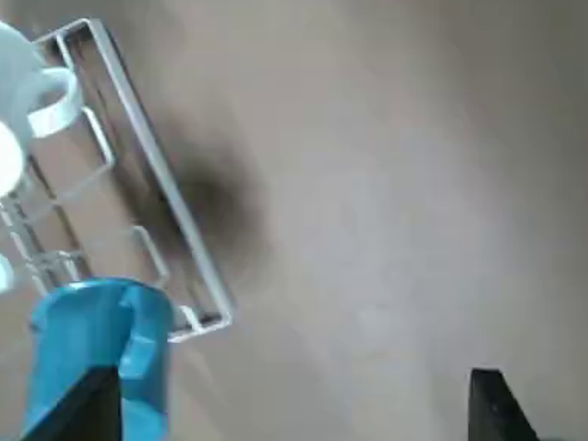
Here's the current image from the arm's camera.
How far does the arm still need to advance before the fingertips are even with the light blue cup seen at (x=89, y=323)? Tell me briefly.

12.7 cm ahead.

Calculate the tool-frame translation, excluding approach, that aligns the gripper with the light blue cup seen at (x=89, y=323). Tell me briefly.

Move 11.1 cm left and 3.3 cm down.

